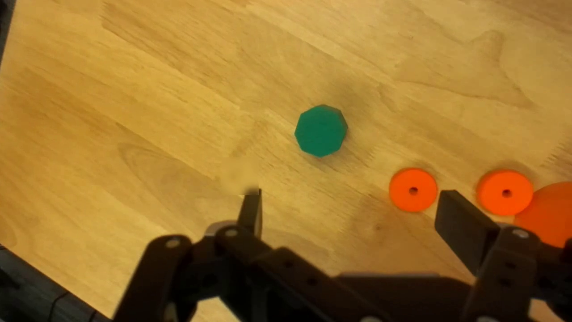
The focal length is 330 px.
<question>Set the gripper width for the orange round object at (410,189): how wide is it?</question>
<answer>1.5 inches</answer>
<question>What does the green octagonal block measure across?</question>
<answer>1.4 inches</answer>
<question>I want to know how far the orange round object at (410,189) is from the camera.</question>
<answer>10.8 inches</answer>
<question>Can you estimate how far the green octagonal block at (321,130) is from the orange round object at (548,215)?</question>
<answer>6.9 inches</answer>
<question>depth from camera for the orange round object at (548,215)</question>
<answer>9.4 inches</answer>
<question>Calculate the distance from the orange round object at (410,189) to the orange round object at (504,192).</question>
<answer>2.8 inches</answer>
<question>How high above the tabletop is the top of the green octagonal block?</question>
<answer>1.6 inches</answer>
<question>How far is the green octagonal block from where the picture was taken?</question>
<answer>9.7 inches</answer>
